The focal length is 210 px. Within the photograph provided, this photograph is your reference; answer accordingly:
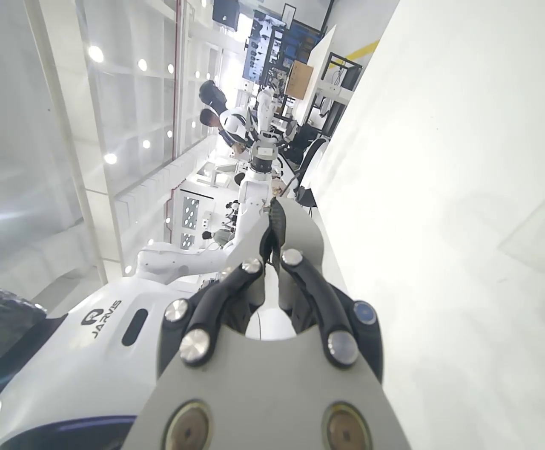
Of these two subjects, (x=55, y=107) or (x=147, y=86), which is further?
(x=147, y=86)

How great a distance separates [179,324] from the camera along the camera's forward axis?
0.07 meters

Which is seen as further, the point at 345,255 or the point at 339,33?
the point at 339,33

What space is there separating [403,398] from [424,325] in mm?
83

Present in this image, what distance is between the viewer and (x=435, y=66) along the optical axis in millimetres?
292

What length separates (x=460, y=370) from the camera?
0.17m

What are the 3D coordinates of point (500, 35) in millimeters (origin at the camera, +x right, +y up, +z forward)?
(252, 204, 212)

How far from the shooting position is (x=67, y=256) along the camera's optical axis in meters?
3.13

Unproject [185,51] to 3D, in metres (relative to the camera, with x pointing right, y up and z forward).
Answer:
(-2.010, 3.626, 4.186)

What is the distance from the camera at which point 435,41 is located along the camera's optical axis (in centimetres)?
30.4

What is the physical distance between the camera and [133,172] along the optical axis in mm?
4090

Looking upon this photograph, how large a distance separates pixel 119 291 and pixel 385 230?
54.1cm

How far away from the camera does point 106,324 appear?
0.34m

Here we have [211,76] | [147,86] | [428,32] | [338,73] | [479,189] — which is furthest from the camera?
[211,76]

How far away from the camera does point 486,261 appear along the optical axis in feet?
0.57

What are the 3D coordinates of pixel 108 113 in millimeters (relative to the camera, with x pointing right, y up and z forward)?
(-2742, 1674, 3082)

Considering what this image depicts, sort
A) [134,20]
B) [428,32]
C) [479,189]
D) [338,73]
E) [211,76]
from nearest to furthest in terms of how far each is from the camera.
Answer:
[479,189] → [428,32] → [338,73] → [134,20] → [211,76]

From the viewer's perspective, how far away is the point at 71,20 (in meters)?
2.02

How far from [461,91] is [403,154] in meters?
0.09

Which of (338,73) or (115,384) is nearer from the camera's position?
(115,384)

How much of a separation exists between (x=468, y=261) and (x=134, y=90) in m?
4.85

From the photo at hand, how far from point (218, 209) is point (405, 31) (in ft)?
17.57

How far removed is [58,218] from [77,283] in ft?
4.92
